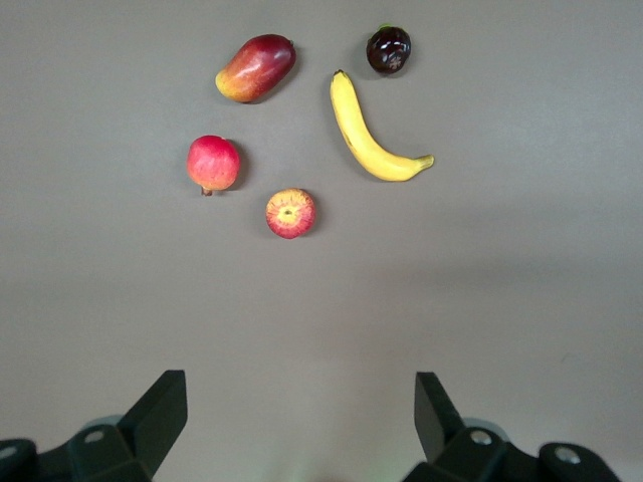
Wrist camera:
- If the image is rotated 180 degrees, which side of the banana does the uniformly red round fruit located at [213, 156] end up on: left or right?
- Right
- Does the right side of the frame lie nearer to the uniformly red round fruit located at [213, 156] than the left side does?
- No
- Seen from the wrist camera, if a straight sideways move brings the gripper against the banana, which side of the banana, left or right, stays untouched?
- Right
